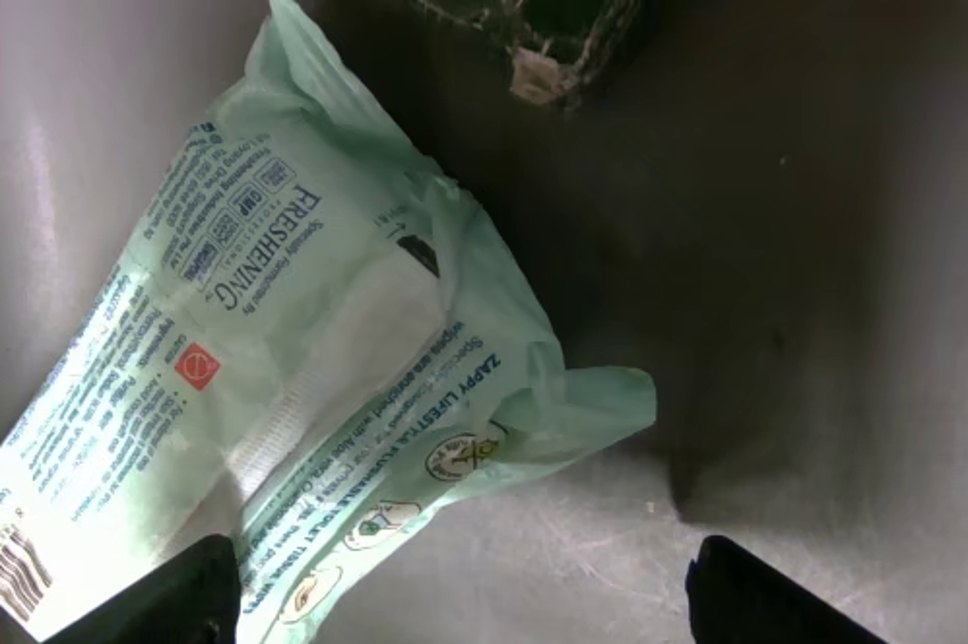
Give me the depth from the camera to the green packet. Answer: 88mm
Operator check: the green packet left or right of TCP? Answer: left
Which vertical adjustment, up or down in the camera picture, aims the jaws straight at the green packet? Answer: up
